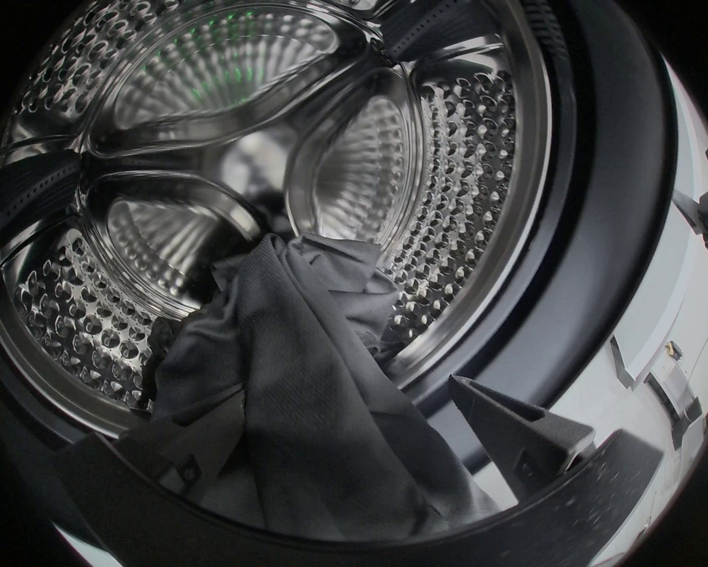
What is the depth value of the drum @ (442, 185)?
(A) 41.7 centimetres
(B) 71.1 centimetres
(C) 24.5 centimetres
(C)

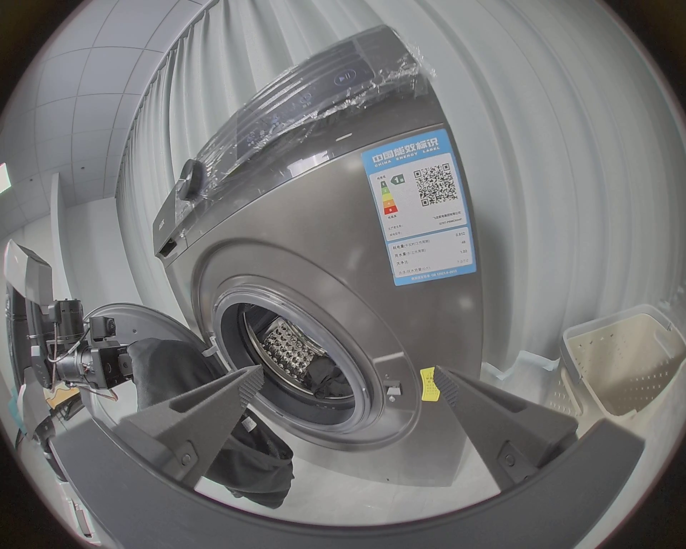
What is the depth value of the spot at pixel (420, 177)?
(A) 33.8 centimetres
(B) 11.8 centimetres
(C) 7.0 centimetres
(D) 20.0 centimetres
(B)

